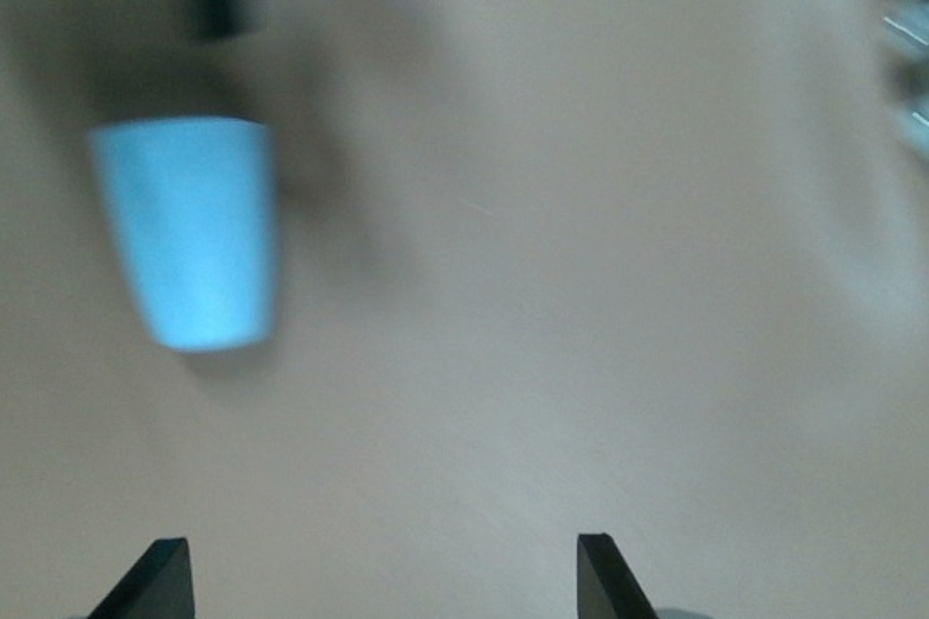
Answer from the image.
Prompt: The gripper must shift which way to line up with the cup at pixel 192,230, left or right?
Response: Left

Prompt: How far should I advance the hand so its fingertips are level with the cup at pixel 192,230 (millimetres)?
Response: About 160 mm

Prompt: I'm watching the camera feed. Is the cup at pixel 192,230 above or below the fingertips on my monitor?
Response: Above

